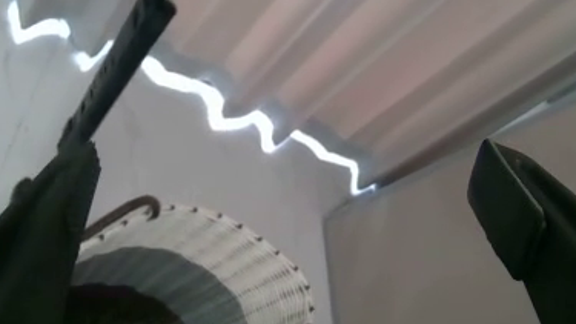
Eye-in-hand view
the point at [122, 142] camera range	49.6 inches
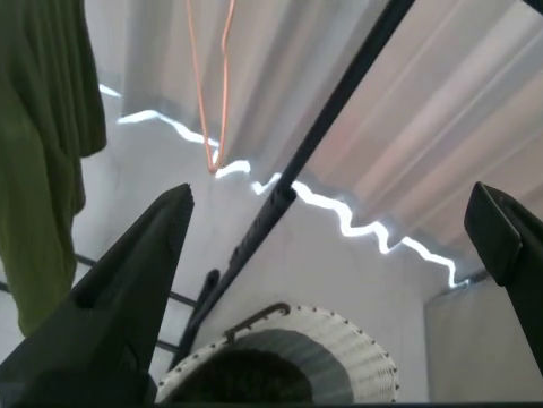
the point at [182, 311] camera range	44.8 inches
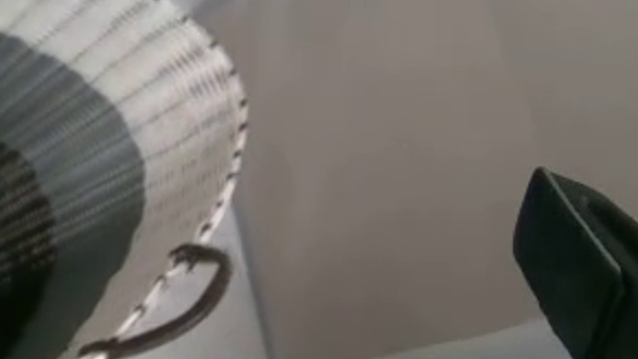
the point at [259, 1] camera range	56.2 inches
